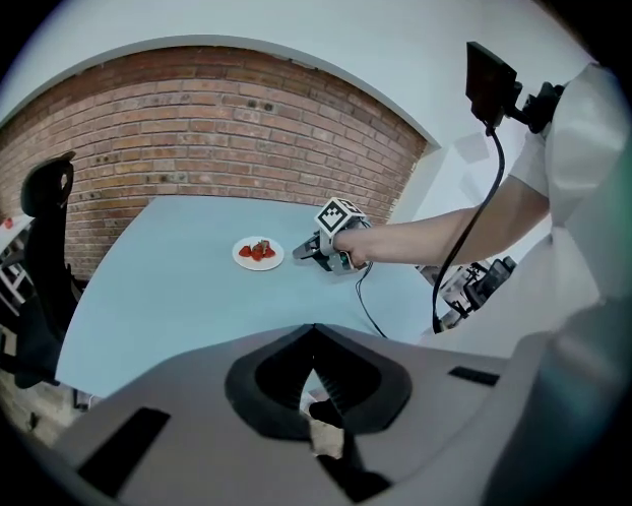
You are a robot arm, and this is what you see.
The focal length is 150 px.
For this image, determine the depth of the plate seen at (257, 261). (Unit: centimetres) about 41.8 cm
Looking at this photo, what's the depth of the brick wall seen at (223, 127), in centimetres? about 48.2 cm
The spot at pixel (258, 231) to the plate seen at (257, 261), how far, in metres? about 0.176 m
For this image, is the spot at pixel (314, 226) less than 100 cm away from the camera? yes
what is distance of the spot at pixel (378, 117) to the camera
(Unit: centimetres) about 66.5 cm
